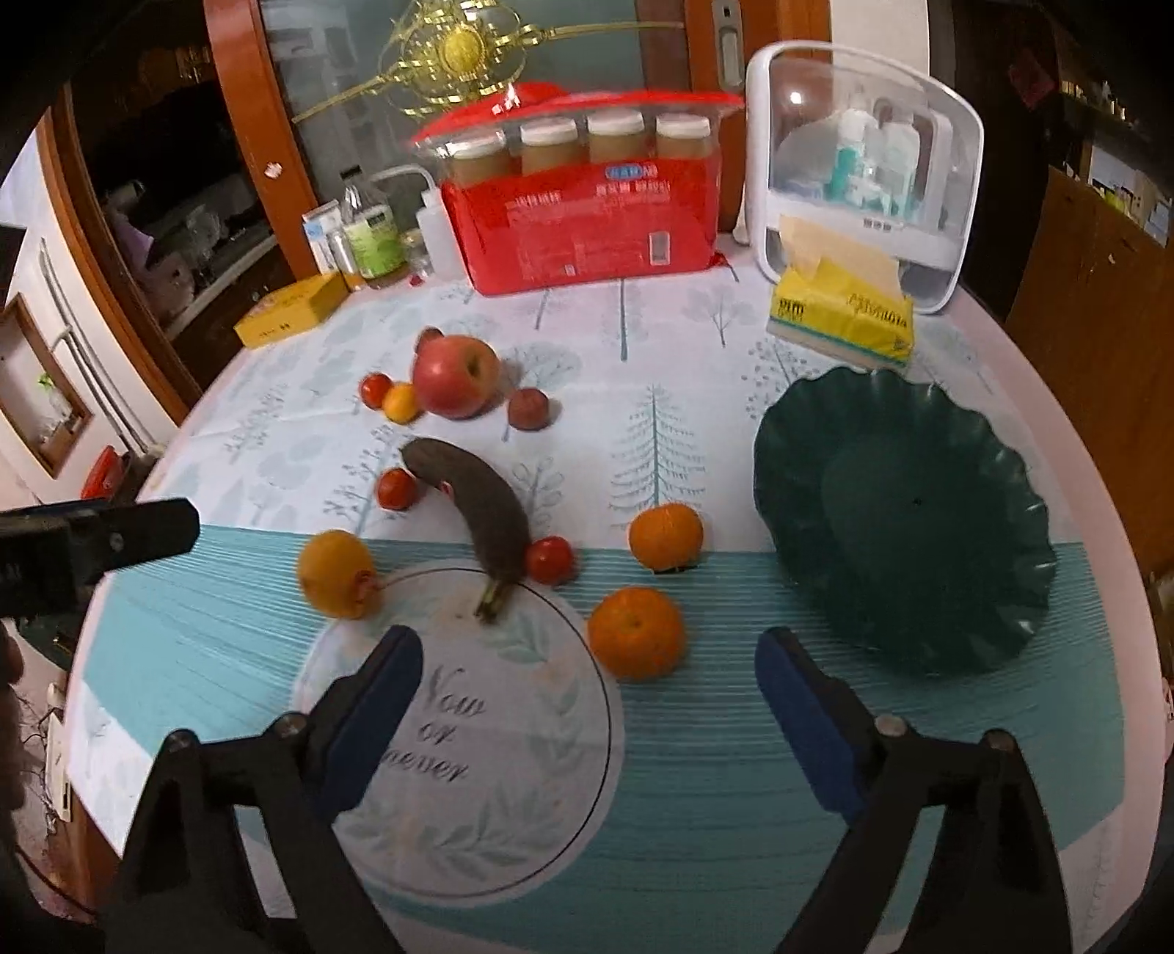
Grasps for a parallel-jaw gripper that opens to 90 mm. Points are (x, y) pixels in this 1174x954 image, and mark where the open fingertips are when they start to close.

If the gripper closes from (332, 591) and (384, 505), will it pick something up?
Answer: No

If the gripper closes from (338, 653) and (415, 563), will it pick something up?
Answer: No

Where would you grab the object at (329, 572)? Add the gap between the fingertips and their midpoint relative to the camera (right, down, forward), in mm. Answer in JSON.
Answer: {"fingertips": [[313, 627], [381, 539]], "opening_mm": 74, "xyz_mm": [-152, 49, 250]}

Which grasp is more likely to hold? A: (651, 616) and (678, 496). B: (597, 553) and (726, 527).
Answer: B

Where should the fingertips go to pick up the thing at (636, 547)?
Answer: [[608, 558], [722, 544]]

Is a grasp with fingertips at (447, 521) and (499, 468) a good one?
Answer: Yes

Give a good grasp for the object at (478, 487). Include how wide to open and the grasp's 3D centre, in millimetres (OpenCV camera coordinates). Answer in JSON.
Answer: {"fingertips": [[448, 531], [513, 474]], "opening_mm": 58, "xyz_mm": [-70, -2, 287]}

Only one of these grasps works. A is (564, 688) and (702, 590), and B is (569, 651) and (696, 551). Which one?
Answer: A

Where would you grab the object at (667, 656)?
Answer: [[568, 645], [704, 636]]

